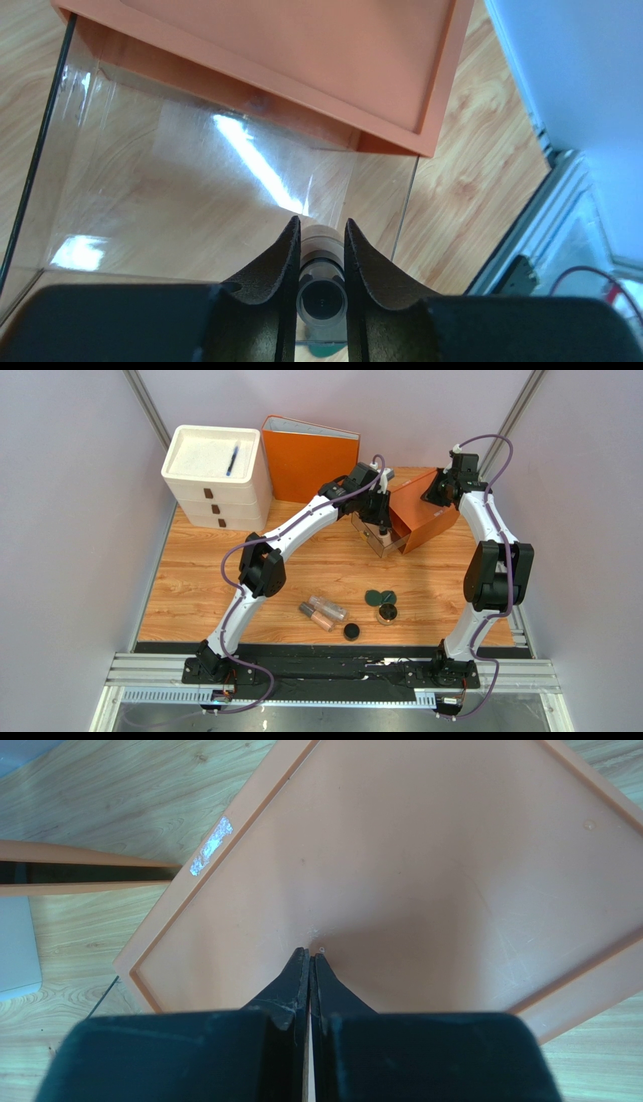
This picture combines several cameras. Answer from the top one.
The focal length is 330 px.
The distance separating the small bottle near 321,296 from the fingertips is 48 mm.
